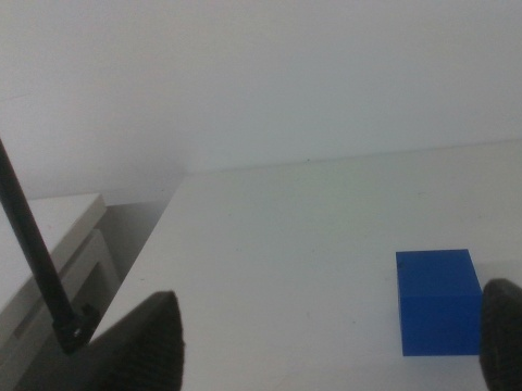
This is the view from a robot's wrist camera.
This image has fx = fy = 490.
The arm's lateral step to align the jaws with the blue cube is 3 inches right.
